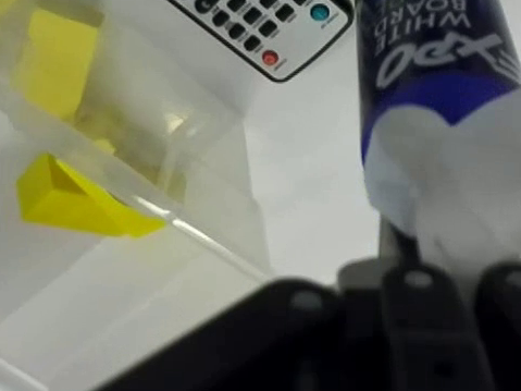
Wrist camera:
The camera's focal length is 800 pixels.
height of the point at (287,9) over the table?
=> 2.1 centimetres.
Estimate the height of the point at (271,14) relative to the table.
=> 2.1 centimetres.
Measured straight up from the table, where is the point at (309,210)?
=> 0.0 centimetres.
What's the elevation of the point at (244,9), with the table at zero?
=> 2.0 centimetres.
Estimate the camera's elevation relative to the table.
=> 31.0 centimetres.
